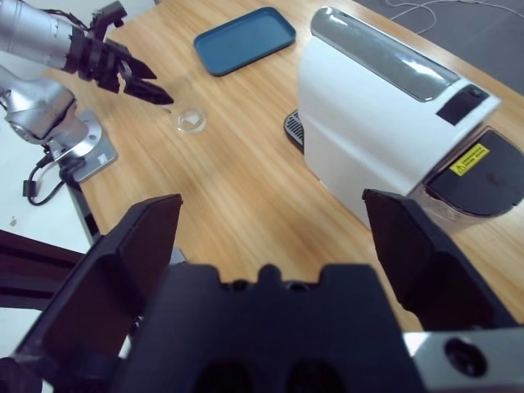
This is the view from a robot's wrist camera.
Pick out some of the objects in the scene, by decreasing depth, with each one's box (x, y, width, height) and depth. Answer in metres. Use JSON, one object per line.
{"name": "blue tray", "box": [193, 7, 103, 69], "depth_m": 0.617}
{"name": "clear glass cup", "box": [163, 78, 44, 56], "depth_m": 0.552}

